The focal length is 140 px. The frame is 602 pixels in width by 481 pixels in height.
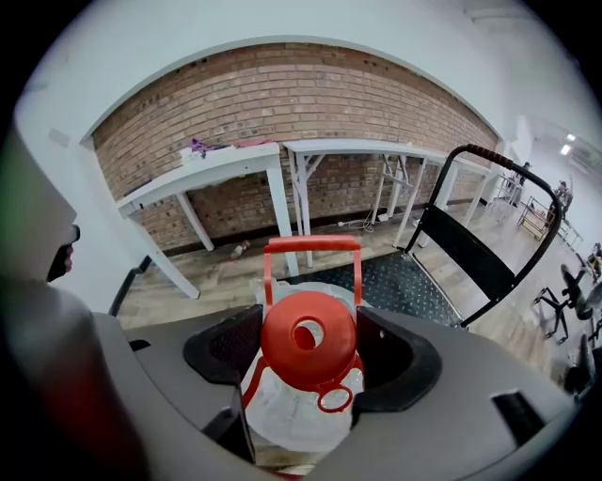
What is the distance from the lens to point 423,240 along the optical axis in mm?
1009

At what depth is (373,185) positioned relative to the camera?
47.18 inches

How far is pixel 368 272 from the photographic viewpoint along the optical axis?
705mm

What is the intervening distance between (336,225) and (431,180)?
4.236 ft

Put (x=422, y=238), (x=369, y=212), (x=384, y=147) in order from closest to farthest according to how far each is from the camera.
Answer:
(x=384, y=147) < (x=422, y=238) < (x=369, y=212)

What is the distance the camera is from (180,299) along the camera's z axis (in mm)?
796

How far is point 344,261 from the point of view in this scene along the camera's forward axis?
3.281ft

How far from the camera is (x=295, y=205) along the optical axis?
1038mm

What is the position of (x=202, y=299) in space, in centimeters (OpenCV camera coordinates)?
(-72.8, 40.6, 80.9)

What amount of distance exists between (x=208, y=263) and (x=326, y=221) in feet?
3.710

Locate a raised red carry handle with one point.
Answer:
(311, 246)

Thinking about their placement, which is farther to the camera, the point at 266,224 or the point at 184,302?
the point at 266,224

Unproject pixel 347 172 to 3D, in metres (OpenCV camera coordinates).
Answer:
(0.322, -0.559, 1.078)

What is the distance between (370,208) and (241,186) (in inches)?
46.63

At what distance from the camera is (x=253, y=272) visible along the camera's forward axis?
3.194 ft

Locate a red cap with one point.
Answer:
(309, 339)

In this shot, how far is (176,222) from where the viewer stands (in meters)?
1.002

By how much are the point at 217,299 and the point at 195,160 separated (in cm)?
87.2

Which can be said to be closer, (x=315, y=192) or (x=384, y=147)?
(x=384, y=147)
